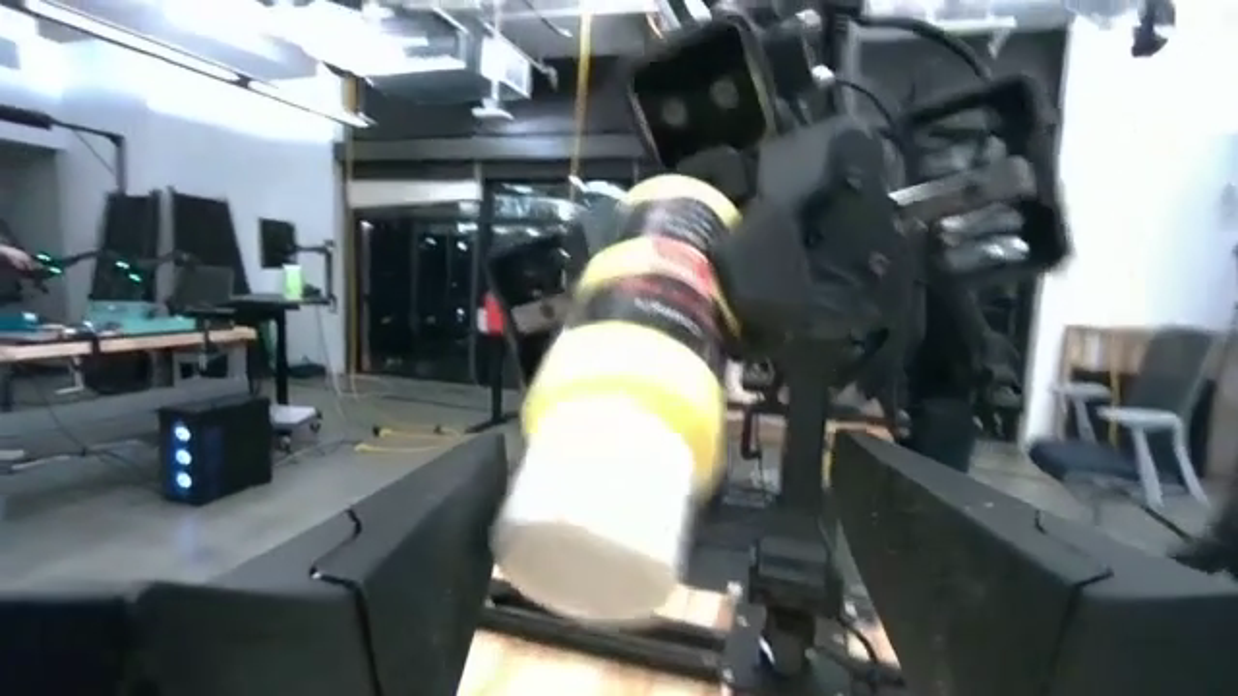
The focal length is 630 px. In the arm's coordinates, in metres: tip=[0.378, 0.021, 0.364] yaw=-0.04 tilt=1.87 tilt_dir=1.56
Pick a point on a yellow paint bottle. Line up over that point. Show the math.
Yellow paint bottle: pixel (625, 399)
Spot straight below the gripper: (680, 463)
Gap right in the picture ≈ -0.010 m
Gap up in the picture ≈ -0.013 m (as if seen from straight overhead; perspective puts the point's pixel above the landing spot)
Picture right, in the arm's axes = (cos(yaw), sin(yaw)) = (cos(-0.04), sin(-0.04)) = (0.999, -0.040)
Picture up, in the arm's axes = (-sin(yaw), cos(yaw)) = (0.040, 0.999)
Move = gap right × picture right + gap up × picture up = -0.010 × (0.999, -0.040) + (-0.013) × (0.040, 0.999) = (-0.011, -0.013) m
Goal = tip + move = (0.378, 0.021) + (-0.011, -0.013) = (0.367, 0.008) m
Length of the move = √((-0.011)² + (-0.013)²) = 0.017 m
Lined up already (within 0.02 m)? 0.017 < 0.02, so yes
